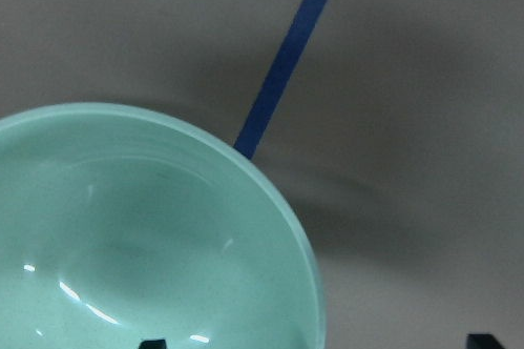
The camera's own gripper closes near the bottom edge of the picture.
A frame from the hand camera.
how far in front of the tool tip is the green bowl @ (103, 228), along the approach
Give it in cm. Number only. 5.4
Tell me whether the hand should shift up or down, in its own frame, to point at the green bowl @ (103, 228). up
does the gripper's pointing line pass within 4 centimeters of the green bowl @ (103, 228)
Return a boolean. False
